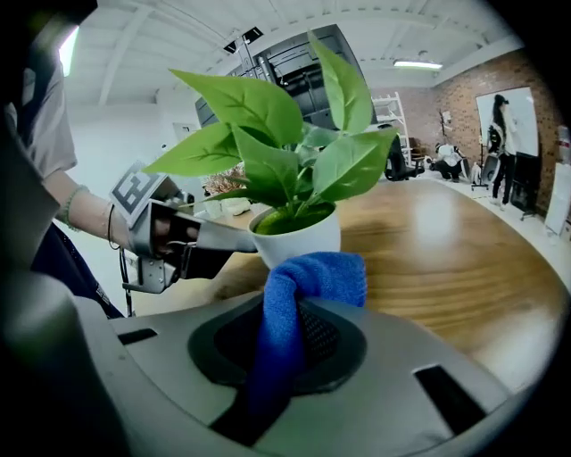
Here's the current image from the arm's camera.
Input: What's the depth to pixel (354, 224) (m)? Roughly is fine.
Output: 0.23 meters
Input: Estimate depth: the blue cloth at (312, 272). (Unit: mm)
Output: 100 millimeters
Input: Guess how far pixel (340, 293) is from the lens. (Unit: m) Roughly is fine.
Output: 0.10 meters
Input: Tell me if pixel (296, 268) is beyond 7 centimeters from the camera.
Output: Yep
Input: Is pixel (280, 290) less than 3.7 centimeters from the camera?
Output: Nope
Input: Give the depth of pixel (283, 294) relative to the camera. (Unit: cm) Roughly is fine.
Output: 9 centimeters
